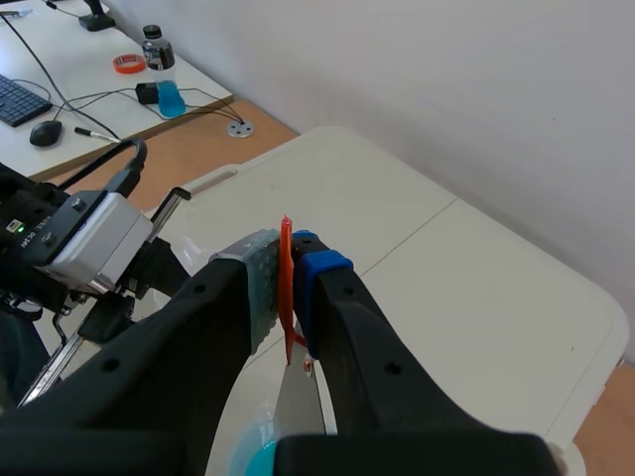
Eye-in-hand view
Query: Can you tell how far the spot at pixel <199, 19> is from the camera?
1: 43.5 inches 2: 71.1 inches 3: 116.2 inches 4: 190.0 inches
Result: 1
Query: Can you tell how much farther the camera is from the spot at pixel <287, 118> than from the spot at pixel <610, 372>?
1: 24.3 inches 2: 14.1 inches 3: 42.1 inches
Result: 1
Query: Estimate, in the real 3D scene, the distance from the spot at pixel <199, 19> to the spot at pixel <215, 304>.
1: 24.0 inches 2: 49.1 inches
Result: 2
